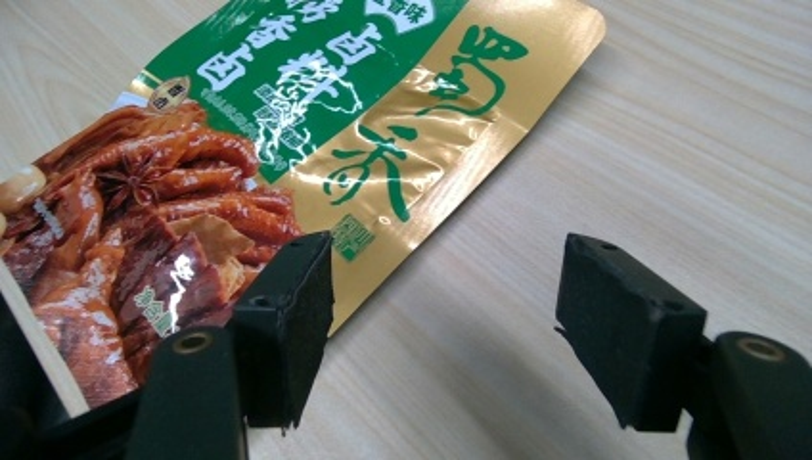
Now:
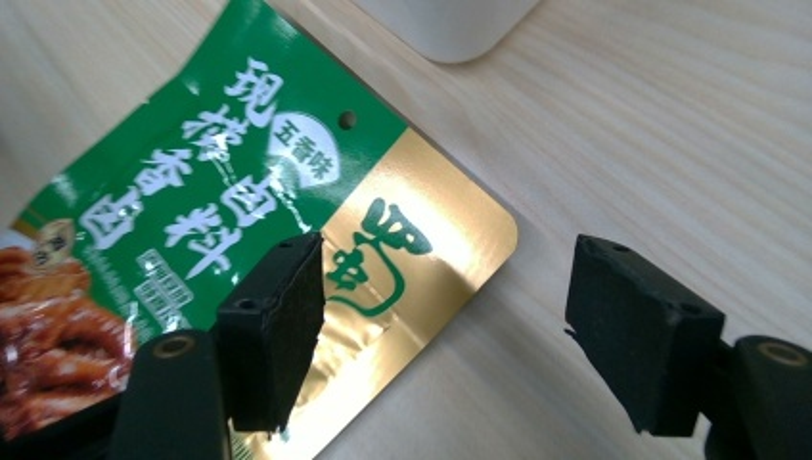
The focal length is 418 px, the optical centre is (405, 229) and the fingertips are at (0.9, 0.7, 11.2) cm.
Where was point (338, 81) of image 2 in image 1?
out of view
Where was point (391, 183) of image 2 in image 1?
[485, 10]
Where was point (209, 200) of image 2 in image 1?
[316, 47]
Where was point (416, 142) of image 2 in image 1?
out of view
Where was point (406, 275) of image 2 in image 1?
[506, 77]
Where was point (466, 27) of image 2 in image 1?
out of view
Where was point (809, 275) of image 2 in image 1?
out of view
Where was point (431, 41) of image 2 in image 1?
out of view
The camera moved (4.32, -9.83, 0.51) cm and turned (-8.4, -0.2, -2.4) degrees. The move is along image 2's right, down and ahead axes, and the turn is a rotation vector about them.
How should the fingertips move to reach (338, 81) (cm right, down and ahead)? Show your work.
Same point in image 1: out of view, so can't triangulate
Depth by eye ≈ 17.4 cm
Right of the camera = (x - centre x) × depth / focal length = (338 - 405) × 17.4 / 418 = -2.8 cm
Down from the camera = (y - centre y) × depth / focal length = (81 - 229) × 17.4 / 418 = -6.2 cm
Offset = (right, down, depth) - fingertips = (-2.8, -6.2, 17.4) - (0.9, 0.7, 11.2) = (-3.7, -6.9, 6.2) cm
Between the fingers? no
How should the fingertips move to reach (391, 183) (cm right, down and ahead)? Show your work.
Same point in image 1: (485, 10)
Lens distortion: small
Without the rotation = (485, 10) rotated by (8.4, 0.2, 2.4) degrees = (506, -71)
Shift in y = -71 - 183 = -254 px
Pixels from centre = -71 - 229 = -300 px
Depth = (focal length × move down - pixels from centre × move ahead) / shift = (418 × (-9.83) - (-300) × 0.51) / (-254) = (-4108.94 - (-153)) / (-254) = -3955.94 / (-254) = 15.6 cm
Right of the camera = (x - centre x) × depth / focal length = (391 - 405) × 15.6 / 418 = -0.5 cm
Down from the camera = (y - centre y) × depth / focal length = (183 - 229) × 15.6 / 418 = -1.7 cm
Offset = (right, down, depth) - fingertips = (-0.5, -1.7, 15.6) - (0.9, 0.7, 11.2) = (-1.4, -2.4, 4.4) cm
Between the fingers? no
